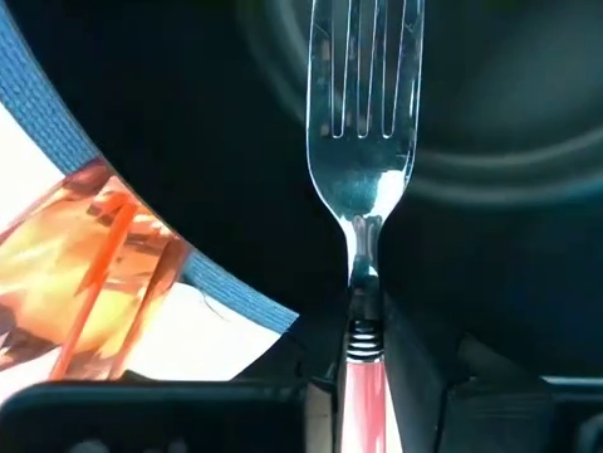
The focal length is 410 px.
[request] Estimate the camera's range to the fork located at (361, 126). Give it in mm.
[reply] 96 millimeters
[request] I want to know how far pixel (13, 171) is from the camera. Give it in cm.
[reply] 24.1 centimeters
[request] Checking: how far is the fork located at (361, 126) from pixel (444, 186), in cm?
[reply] 5.1 centimeters
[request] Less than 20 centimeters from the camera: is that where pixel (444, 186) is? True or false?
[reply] true
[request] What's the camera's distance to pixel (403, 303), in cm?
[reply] 8.6 centimeters
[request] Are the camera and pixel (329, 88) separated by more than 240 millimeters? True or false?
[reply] false
